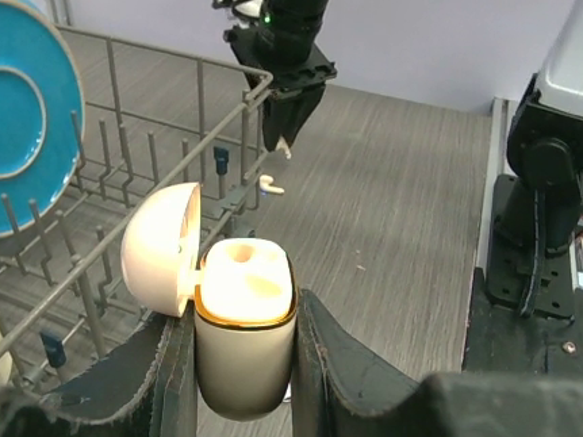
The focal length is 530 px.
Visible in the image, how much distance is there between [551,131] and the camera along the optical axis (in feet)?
1.399

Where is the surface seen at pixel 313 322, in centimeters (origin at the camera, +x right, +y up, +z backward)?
(0.4, -2.2, -11.1)

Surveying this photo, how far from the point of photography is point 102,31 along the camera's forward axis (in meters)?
0.900

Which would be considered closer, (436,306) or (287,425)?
(287,425)

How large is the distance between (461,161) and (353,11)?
277 mm

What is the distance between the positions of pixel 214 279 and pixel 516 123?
38.7 cm

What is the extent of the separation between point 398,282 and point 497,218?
13.5 centimetres

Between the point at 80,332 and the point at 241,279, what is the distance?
0.321 metres

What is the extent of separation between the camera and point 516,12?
2.278 feet

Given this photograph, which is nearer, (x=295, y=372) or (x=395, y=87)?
(x=295, y=372)

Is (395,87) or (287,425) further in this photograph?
(395,87)

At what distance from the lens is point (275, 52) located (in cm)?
49.6

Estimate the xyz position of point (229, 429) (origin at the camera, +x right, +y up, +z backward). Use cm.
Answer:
(-4.2, -14.1, -34.8)

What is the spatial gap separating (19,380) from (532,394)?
0.351 metres

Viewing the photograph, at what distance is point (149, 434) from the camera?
6.8 centimetres

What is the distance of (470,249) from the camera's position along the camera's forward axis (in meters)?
0.513

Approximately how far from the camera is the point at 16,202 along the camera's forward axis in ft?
1.289

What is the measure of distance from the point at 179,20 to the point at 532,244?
2.061 ft

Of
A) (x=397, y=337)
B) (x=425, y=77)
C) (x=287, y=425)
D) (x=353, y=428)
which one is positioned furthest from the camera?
(x=425, y=77)

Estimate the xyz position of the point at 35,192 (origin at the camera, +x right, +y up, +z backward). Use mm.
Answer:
(-204, 21, -410)

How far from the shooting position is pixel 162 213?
107 millimetres

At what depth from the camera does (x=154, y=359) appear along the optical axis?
8.9 centimetres

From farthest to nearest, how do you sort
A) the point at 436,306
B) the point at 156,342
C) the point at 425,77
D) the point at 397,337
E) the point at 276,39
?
the point at 425,77
the point at 276,39
the point at 436,306
the point at 397,337
the point at 156,342
